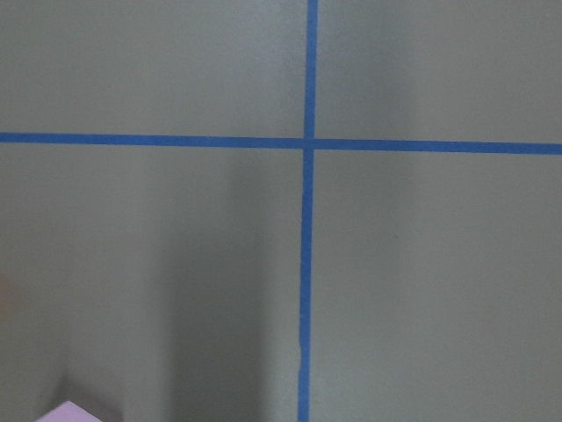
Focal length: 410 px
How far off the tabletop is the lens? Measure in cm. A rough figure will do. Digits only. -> 38
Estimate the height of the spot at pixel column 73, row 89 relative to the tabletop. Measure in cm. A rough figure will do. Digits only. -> 0
